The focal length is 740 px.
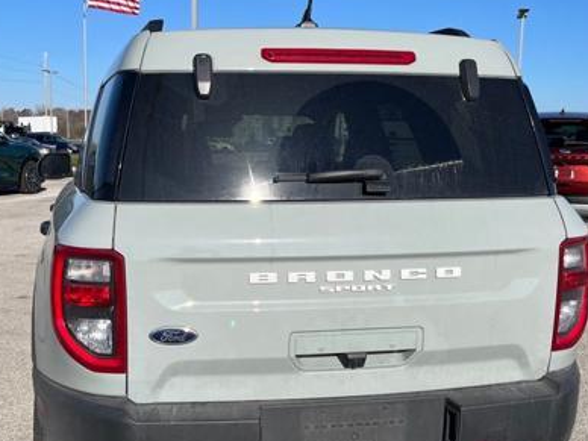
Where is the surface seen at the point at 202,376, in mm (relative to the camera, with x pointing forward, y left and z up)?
(2327, 292, -498)

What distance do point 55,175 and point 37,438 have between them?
2.28 metres

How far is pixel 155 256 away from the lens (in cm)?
226

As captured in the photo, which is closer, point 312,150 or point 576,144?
point 312,150

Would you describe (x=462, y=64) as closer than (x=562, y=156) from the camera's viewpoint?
Yes

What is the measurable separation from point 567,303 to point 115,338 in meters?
1.59

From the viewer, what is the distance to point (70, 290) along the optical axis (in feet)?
7.59

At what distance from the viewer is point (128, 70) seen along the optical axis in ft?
8.38

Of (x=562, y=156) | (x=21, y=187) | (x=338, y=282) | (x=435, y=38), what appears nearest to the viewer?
(x=338, y=282)

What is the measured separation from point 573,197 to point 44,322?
9496mm

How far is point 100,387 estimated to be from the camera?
2301 millimetres

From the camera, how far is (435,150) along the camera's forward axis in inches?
107

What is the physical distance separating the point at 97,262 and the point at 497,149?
1.48 metres

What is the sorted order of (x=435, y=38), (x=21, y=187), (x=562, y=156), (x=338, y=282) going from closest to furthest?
(x=338, y=282) < (x=435, y=38) < (x=562, y=156) < (x=21, y=187)

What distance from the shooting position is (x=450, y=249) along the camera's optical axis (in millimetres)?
2487

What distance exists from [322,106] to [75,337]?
45.6 inches

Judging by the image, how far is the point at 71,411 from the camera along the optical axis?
234 centimetres

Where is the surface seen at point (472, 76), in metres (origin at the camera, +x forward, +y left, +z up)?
(2.79, -0.64, 0.52)

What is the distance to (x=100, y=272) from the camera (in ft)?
7.46

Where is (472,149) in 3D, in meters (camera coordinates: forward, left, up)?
(2.74, -0.64, 0.25)

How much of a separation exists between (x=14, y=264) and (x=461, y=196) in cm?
704

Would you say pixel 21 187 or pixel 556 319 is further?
pixel 21 187

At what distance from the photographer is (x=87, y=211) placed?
241cm
